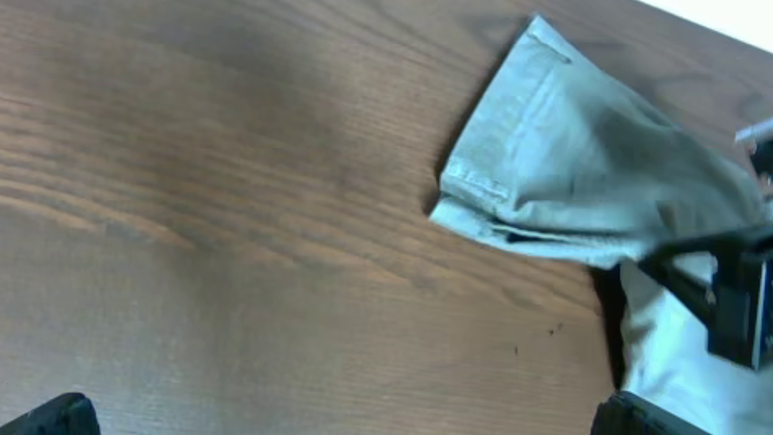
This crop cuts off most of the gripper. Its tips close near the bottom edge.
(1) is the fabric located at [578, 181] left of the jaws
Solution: no
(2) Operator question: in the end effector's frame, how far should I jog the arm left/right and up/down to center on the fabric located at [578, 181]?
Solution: 20.6 centimeters to the right / 9.5 centimeters down
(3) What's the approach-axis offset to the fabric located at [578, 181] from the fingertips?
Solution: 37.7 centimeters
